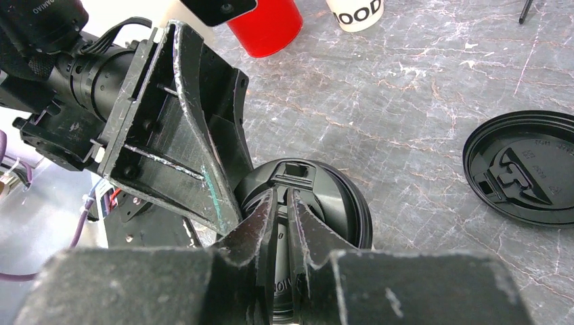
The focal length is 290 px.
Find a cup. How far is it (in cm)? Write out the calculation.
Position in the image: (357, 13)
Edge pixels: (334, 16), (380, 16)
Size in pixels = 380 - 334 = 46 px
Real size ≈ 5.9 cm
Distance from the camera = focal length · real size / size in pixels = 290 · 5.9 / 46 = 37.2 cm
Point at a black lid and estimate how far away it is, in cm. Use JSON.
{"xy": [519, 147], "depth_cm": 22.3}
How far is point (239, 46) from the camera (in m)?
0.513
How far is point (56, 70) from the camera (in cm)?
20.4
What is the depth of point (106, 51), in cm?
20.4
